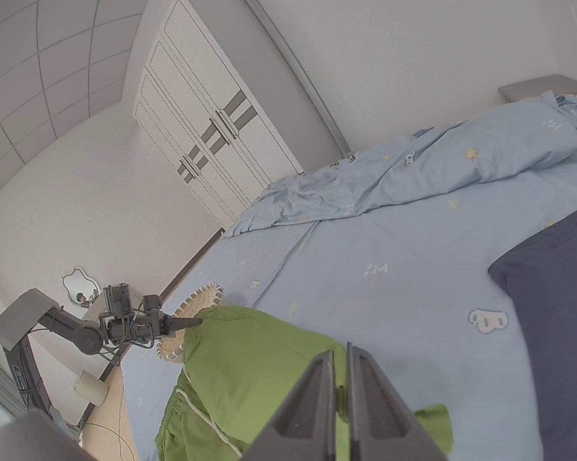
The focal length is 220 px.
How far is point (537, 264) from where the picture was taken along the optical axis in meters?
0.173

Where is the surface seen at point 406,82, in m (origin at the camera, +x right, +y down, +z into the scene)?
(0.683, -0.937, 1.091)

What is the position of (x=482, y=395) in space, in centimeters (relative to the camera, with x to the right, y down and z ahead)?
(19.8, 17.9, 13.8)

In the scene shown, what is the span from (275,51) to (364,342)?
1810 millimetres

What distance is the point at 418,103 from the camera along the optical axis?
1.126 meters

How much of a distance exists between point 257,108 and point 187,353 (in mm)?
1308

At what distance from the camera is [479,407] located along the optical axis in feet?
0.431

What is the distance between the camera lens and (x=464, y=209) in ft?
1.179

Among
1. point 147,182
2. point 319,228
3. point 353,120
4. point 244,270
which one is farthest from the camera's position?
point 147,182

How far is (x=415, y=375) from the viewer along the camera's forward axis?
0.211 metres

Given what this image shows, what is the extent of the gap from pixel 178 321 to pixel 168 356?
14.3cm

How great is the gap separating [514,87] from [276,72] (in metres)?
1.453

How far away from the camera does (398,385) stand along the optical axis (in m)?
0.215

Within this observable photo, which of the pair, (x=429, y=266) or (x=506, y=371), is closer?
(x=506, y=371)

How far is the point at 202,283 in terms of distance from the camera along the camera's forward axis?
1.007m

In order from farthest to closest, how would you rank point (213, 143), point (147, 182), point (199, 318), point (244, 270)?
point (147, 182), point (213, 143), point (244, 270), point (199, 318)

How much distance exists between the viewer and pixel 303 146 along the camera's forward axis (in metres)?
1.427

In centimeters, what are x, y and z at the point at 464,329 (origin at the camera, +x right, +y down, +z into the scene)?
(22.0, 12.9, 20.7)

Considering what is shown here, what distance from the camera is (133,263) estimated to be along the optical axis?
113.03 inches

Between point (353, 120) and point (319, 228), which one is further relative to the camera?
point (353, 120)

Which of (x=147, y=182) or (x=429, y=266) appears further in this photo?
(x=147, y=182)

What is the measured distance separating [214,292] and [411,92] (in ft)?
4.955

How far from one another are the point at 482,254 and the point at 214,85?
1.638m
